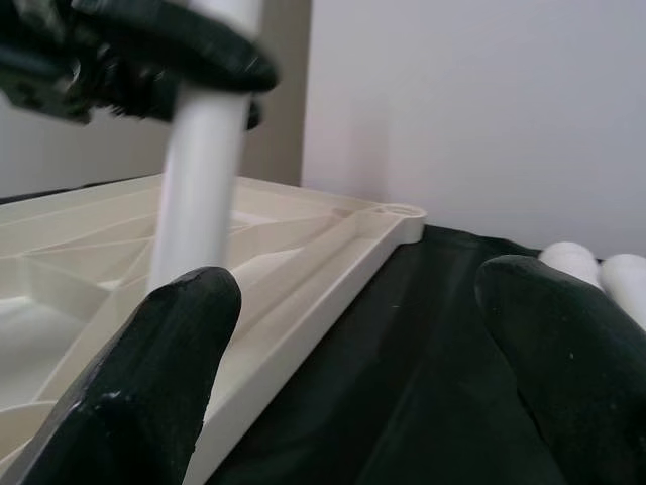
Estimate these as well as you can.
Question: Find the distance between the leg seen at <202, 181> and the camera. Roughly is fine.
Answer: 15 centimeters

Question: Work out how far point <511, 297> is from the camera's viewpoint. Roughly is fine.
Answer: 9 centimeters

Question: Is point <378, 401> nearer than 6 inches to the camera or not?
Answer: no

